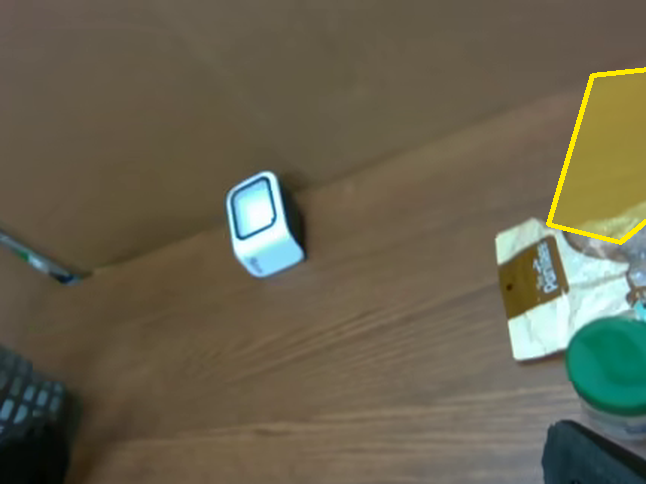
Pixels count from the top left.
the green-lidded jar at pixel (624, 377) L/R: right
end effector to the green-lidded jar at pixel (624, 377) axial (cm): 18.7
